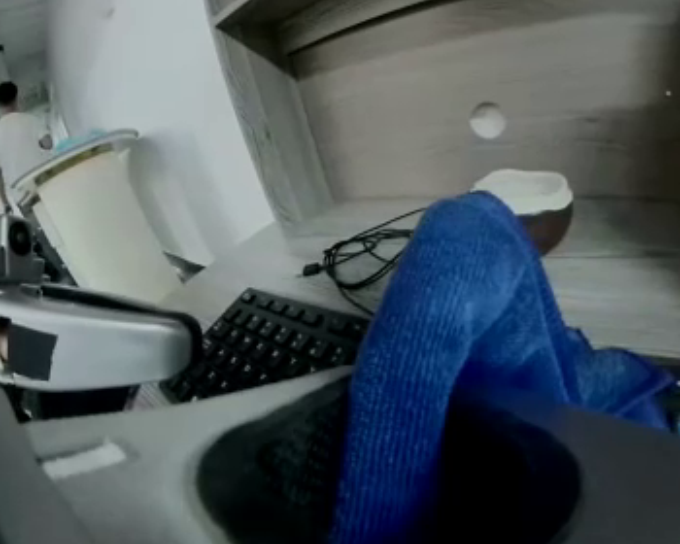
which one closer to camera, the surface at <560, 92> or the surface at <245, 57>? The surface at <560, 92>
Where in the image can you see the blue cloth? <447, 309>
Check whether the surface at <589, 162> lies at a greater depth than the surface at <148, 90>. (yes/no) No
